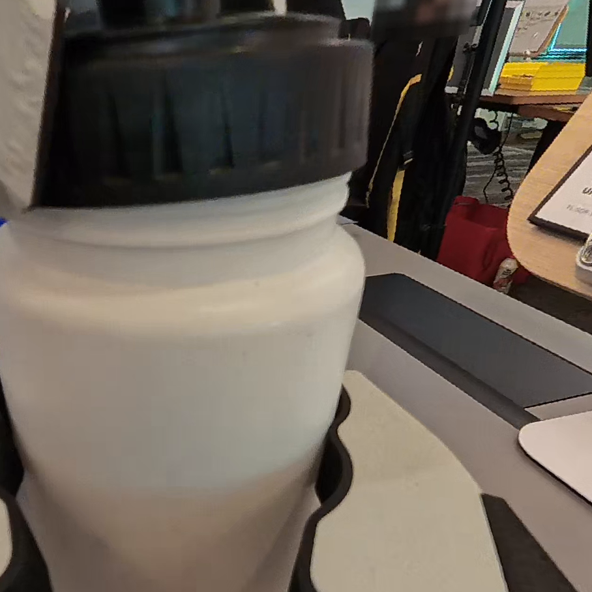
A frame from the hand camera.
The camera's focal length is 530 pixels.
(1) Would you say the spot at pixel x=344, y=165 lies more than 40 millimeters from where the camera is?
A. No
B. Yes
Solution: B. Yes
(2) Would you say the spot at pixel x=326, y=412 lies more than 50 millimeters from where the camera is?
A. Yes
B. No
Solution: A. Yes
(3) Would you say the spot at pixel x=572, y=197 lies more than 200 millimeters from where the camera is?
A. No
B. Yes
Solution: B. Yes
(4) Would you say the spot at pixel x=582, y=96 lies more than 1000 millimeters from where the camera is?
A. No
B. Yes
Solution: B. Yes
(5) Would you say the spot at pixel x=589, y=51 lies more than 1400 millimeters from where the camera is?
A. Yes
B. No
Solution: A. Yes
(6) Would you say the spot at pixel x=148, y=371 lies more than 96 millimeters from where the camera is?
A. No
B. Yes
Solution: A. No
